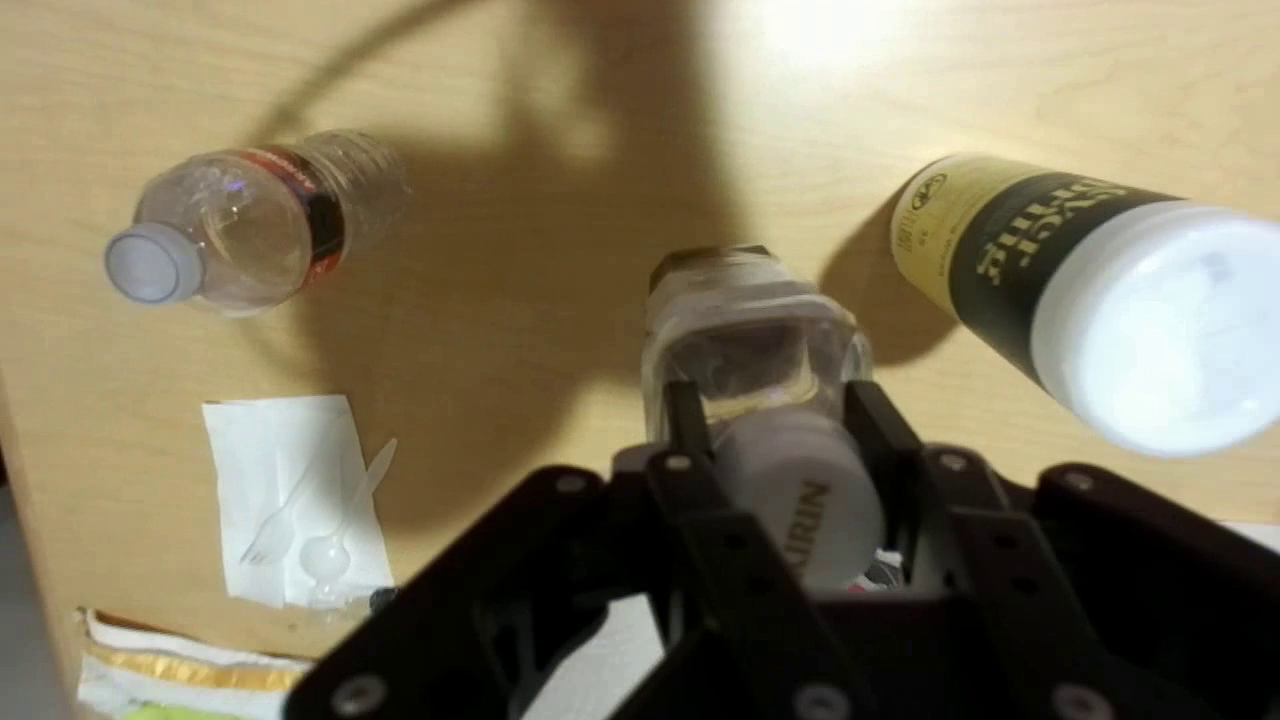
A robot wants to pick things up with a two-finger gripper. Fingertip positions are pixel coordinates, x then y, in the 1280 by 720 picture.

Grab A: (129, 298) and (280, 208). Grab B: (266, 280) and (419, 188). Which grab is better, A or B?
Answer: A

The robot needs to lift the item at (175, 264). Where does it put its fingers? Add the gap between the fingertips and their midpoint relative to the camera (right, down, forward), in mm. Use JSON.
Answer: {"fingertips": [[76, 203], [282, 324]], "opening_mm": 81, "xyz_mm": [-173, -36, 274]}

